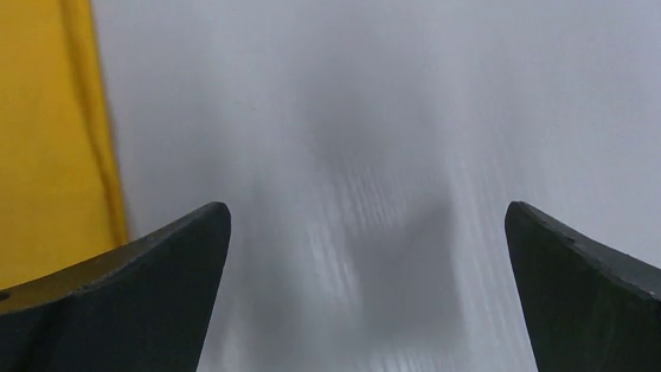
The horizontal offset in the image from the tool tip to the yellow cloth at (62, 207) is 10.1 centimetres to the left.
